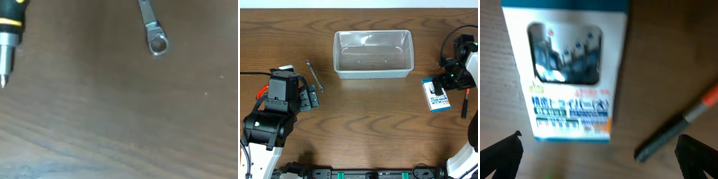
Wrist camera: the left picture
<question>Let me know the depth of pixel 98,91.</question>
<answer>12.7 inches</answer>
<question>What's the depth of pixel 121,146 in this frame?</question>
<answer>12.6 inches</answer>
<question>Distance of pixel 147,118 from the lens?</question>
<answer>12.8 inches</answer>
